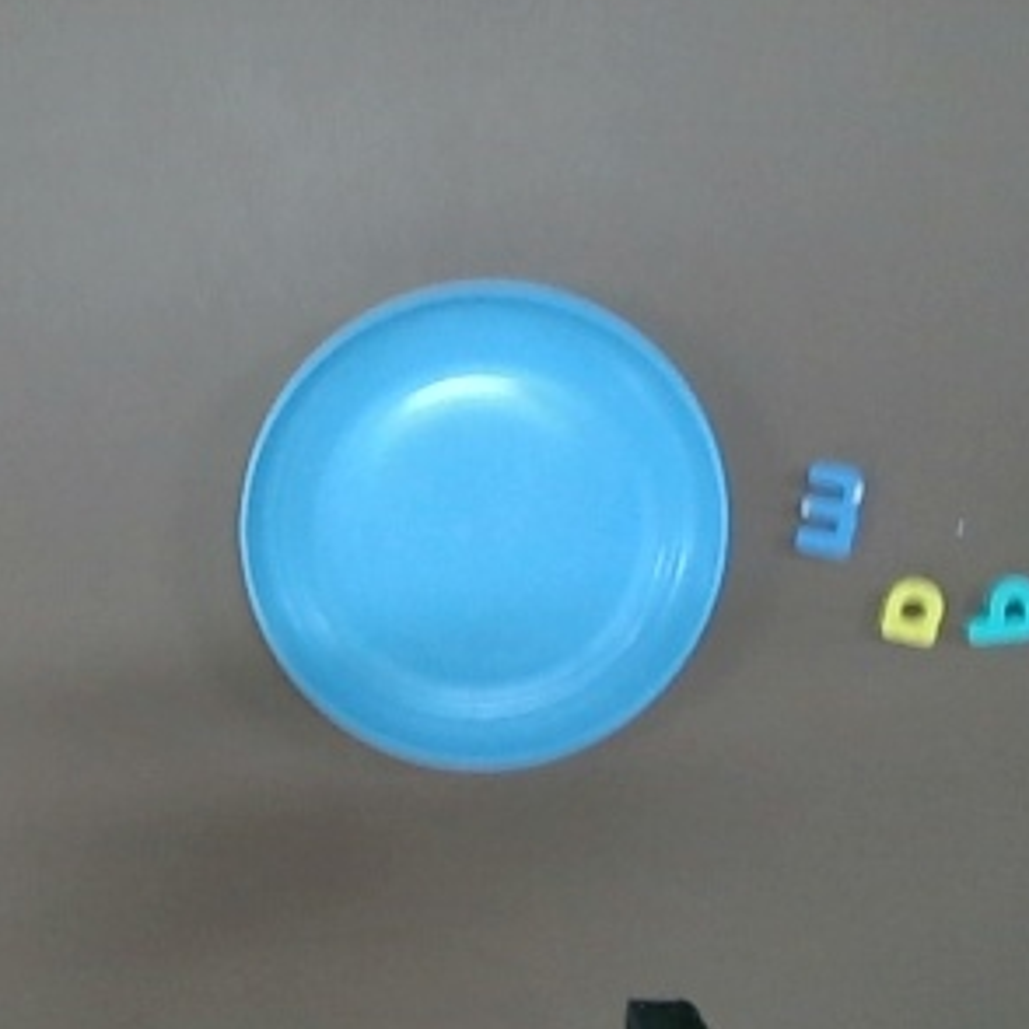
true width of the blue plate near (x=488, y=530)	20 centimeters.
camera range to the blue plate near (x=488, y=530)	57 centimeters.
